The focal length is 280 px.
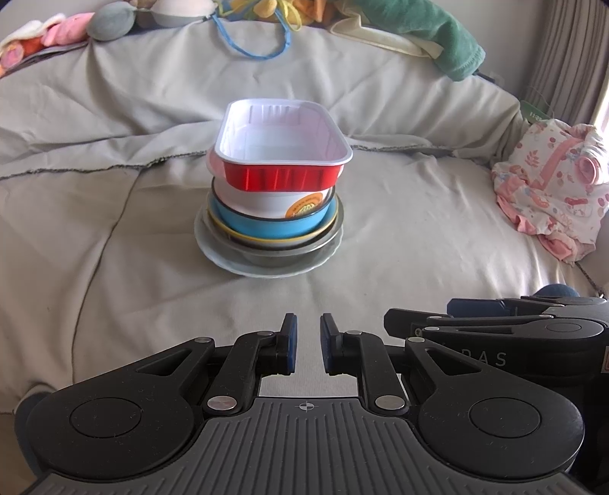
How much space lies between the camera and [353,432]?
0.051m

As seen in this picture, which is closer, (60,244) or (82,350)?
(82,350)

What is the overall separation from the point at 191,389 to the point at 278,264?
0.231m

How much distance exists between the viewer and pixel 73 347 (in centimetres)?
23.9

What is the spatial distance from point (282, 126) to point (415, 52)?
498 mm

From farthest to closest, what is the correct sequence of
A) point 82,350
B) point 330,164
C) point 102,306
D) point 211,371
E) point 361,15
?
point 361,15, point 102,306, point 82,350, point 330,164, point 211,371

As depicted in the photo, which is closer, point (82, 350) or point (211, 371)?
point (211, 371)

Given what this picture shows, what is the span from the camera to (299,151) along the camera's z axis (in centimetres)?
29.3

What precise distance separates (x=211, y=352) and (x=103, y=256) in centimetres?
35.9

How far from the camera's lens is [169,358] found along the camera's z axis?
79mm

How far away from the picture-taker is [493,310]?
0.173 metres

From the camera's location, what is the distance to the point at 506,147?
70.5 cm

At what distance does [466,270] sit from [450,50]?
534 millimetres

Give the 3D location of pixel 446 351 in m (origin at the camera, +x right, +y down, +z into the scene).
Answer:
(0.048, 0.034, 0.084)

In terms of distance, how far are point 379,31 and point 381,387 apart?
2.281 feet

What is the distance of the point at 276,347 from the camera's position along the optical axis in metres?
0.101

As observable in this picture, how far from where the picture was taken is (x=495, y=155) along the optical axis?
2.405 feet

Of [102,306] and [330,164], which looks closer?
[330,164]

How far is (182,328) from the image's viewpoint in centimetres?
27.7

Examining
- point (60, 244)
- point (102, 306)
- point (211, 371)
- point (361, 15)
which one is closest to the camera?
point (211, 371)

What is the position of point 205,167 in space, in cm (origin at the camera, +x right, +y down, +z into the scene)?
(-18.4, -15.4, 48.4)

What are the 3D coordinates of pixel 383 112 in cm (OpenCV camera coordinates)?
(20.1, -35.8, 65.4)

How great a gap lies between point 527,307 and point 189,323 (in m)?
0.310
